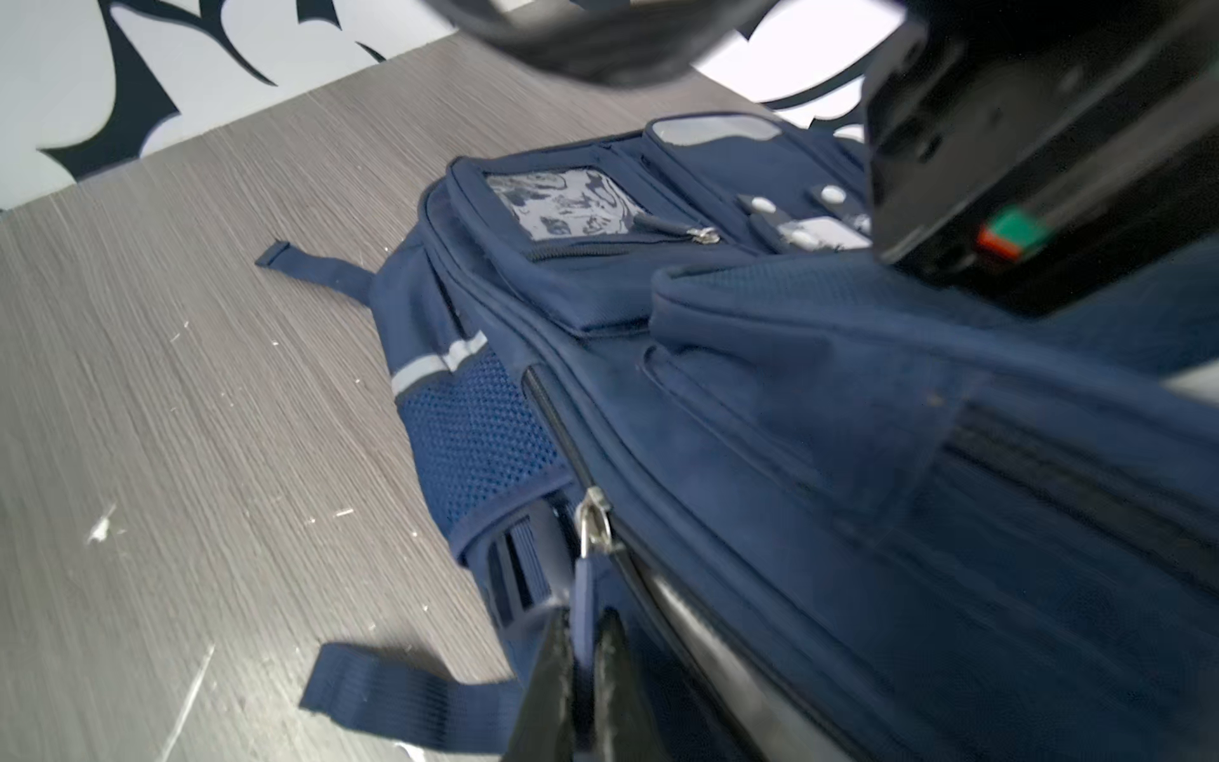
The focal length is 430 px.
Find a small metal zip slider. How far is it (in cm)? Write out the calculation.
Pixel: (700, 233)
Edge pixels: (633, 220), (720, 238)
Apparent span = sqrt((720 - 633)^2 + (238 - 220)^2) = 89 px
Physical span: about 5.2 cm
Depth = focal length * physical span / apparent span = 430 * 5.2 / 89 = 25.1 cm
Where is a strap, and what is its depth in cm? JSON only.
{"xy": [324, 271], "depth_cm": 32.2}
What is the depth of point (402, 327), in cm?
18.8
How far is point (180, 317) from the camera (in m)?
0.303
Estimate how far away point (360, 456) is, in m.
0.255
